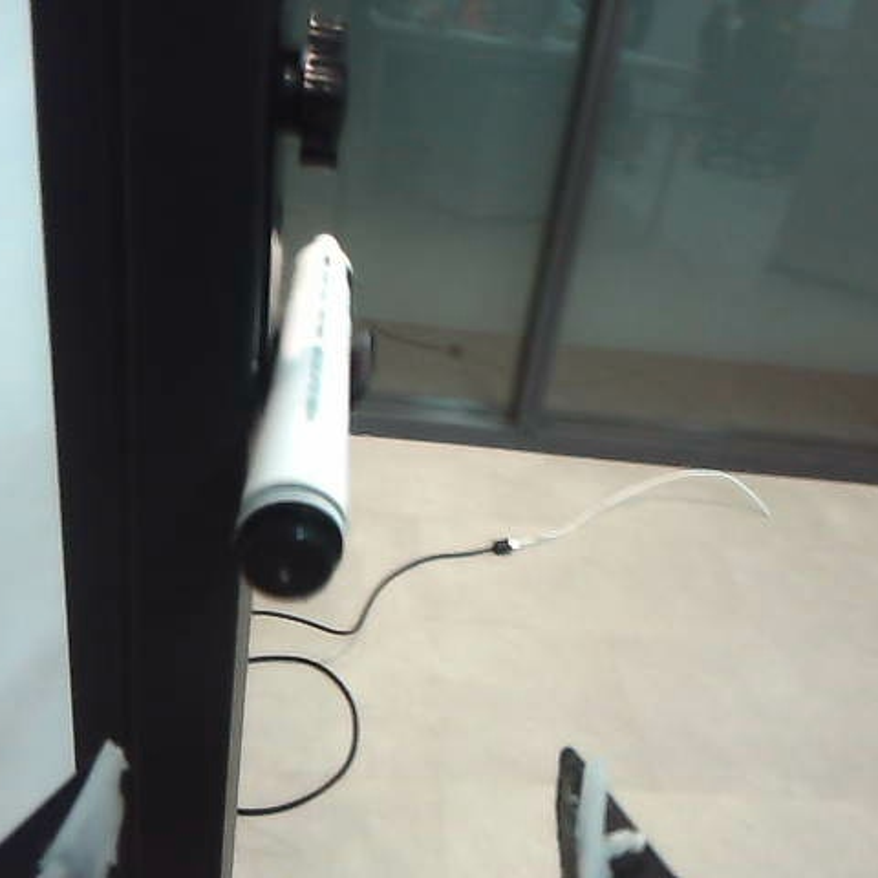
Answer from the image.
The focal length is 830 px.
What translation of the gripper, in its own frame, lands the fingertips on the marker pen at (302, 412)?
left: 0.011m, then up: 0.016m, then forward: 0.053m
